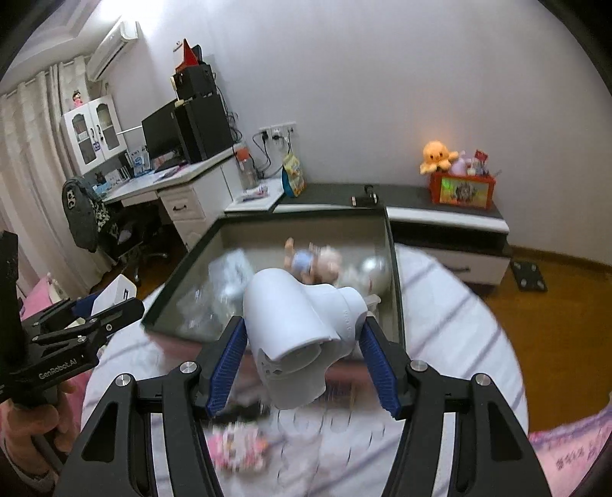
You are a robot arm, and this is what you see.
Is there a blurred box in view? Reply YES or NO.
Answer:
YES.
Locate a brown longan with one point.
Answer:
I can't see the brown longan here.
